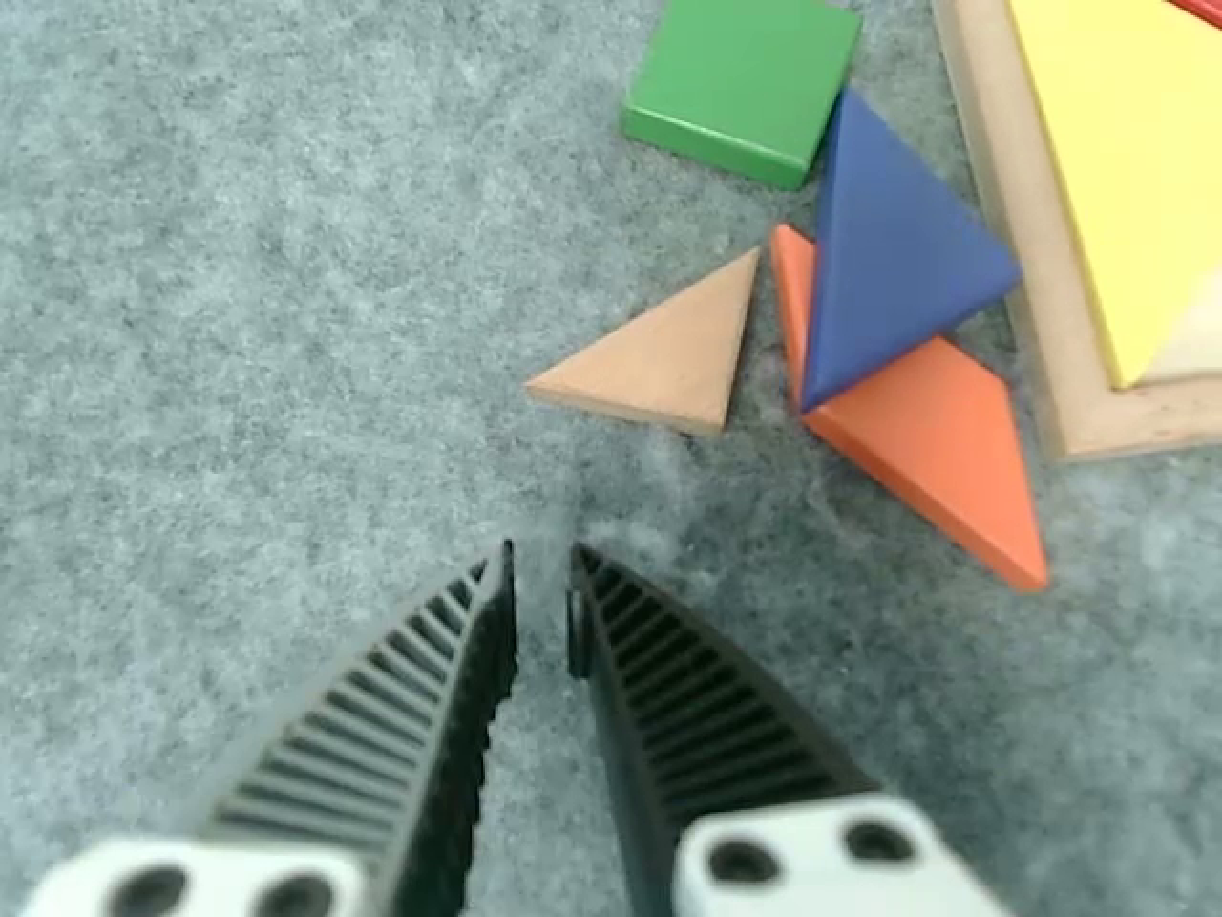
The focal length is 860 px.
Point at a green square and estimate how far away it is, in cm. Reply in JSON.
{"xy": [745, 81], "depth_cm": 15.7}
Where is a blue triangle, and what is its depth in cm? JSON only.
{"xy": [888, 251], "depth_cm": 14.4}
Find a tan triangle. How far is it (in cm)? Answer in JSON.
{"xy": [659, 362], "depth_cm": 14.7}
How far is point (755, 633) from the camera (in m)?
0.147
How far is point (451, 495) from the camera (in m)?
0.156
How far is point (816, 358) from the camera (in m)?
0.136
